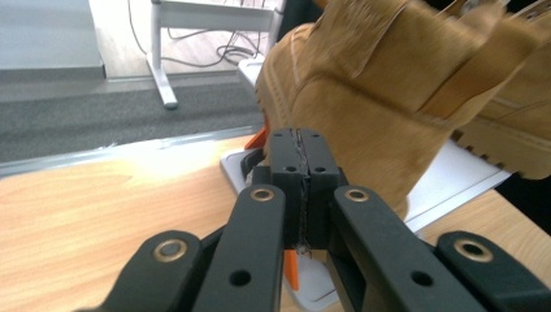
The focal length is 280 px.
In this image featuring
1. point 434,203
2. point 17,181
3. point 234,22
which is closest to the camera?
point 434,203

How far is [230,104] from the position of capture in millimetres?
1607

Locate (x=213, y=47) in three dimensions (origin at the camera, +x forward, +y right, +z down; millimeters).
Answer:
(2027, -444, -781)

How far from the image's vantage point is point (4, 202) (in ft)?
1.039

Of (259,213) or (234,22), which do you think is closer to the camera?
(259,213)

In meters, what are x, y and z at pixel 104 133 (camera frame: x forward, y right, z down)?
(1.220, -0.743, -0.098)

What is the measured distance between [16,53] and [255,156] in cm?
141.0

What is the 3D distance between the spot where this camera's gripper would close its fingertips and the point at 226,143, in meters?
0.377

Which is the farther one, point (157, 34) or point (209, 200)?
point (157, 34)

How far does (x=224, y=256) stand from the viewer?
0.056 m

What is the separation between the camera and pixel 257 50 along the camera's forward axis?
214.9cm

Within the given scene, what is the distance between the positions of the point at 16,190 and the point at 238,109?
130.6 centimetres

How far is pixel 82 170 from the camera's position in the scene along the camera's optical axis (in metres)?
0.369

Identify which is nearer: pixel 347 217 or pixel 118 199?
pixel 347 217

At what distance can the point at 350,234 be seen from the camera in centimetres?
6.8

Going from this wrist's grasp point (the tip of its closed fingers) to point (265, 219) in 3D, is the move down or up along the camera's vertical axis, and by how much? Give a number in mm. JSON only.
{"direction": "down", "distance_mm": 20}

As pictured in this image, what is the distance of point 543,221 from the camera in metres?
0.707

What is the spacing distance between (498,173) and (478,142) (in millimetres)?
39

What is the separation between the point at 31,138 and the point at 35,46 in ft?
1.450

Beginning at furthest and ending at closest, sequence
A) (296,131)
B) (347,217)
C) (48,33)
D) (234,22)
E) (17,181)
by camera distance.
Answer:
(234,22) → (48,33) → (17,181) → (296,131) → (347,217)

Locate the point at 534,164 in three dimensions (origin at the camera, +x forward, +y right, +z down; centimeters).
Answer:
(29.5, 27.4, 0.9)

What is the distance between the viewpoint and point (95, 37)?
132.0 centimetres

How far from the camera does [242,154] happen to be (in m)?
0.453

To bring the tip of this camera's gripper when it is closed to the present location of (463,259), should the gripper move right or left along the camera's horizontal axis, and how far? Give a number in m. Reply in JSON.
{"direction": "right", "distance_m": 0.033}

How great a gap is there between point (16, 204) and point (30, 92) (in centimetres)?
128.2

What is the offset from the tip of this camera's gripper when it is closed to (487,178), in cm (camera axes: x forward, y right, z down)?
(18.9, 22.1, 2.9)

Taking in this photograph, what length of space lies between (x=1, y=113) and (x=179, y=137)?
0.694 metres
